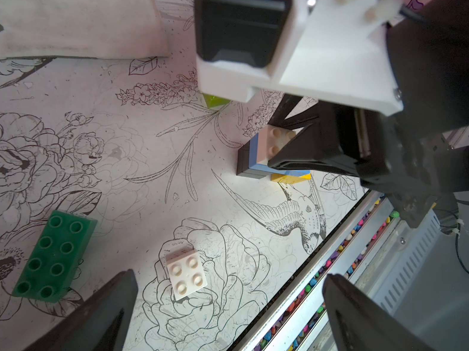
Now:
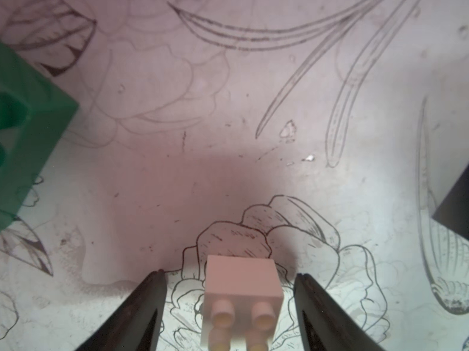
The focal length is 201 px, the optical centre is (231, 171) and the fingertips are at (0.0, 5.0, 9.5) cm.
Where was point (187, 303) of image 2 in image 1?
[166, 298]
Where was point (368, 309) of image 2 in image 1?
[250, 253]
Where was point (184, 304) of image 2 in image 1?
[165, 299]
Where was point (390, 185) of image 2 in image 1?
[219, 197]
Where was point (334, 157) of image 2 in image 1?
[195, 197]
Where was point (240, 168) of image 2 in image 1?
[164, 216]
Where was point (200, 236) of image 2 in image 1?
[160, 253]
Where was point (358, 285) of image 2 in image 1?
[238, 243]
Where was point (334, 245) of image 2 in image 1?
[216, 229]
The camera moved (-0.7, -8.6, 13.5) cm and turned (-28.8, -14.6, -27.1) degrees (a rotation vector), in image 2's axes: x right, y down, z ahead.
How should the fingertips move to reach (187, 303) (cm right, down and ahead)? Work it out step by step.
Match in image 1: (166, 298)
Lens distortion: small
With the camera's turn undone = (166, 298) rotated by (28.8, 14.6, 27.1) degrees = (203, 159)
Disparity in y = 159 − 303 = -144 px
Pixels from centre = 159 − 171 = -12 px
Depth = (focal length × move down − pixels from centre × move ahead) / disparity = (201 × (-8.6) − (-12) × 13.5) / (-144) = (-1728.6 − (-162)) / (-144) = -1566.6 / (-144) = 10.9 cm
Right of the camera ≈ -2.4 cm
Down from the camera ≈ 6.7 cm
Offset = (right, down, depth) − fingertips = (-2.4, 6.7, 10.9) − (0.0, 5.0, 9.5) = (-2.4, 1.7, 1.4) cm
Between the fingers? no
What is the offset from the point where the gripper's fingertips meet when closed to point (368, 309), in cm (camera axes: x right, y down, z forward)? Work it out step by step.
Match in image 1: (250, 253)
Lens distortion: small
With the camera's turn undone = (250, 253) rotated by (28.8, 14.6, 27.1) degrees = (284, 163)
Disparity in y = 163 − 309 = -146 px
Pixels from centre = 163 − 171 = -8 px
Depth = (focal length × move down − pixels from centre × move ahead) / disparity = (201 × (-8.6) − (-8) × 13.5) / (-146) = (-1728.6 − (-108)) / (-146) = -1620.6 / (-146) = 11.1 cm
Right of the camera ≈ 7.6 cm
Down from the camera ≈ 7.2 cm
Offset = (right, down, depth) − fingertips = (7.6, 7.2, 11.1) − (0.0, 5.0, 9.5) = (7.6, 2.2, 1.6) cm
Between the fingers? no
